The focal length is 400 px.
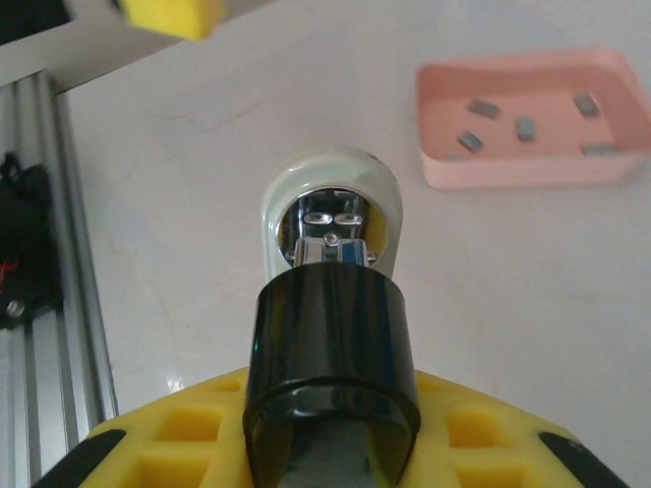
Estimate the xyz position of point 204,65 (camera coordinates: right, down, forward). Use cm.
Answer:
(-15.5, -23.3, 51.9)

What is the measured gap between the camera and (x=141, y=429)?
63 mm

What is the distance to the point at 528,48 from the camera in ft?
1.43

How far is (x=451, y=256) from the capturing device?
12.71 inches

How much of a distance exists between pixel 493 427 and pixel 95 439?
2.51 inches

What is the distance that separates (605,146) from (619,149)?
0.01m

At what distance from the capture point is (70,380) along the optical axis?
32.2 cm

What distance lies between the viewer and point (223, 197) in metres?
0.40

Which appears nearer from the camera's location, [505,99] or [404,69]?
[505,99]

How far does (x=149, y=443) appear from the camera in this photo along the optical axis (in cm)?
6.0

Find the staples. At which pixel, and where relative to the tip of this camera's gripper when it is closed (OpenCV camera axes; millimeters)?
[525,127], offset (187, -142, 276)

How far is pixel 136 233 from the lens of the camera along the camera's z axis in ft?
1.28

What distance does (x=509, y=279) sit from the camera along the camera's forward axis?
0.30 m

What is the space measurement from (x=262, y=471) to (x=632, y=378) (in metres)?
0.29

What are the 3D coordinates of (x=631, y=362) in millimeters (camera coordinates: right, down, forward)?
(204, 79, 262)

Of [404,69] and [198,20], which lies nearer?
[198,20]

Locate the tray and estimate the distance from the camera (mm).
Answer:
(529, 173), 323 mm

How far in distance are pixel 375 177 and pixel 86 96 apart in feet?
1.88
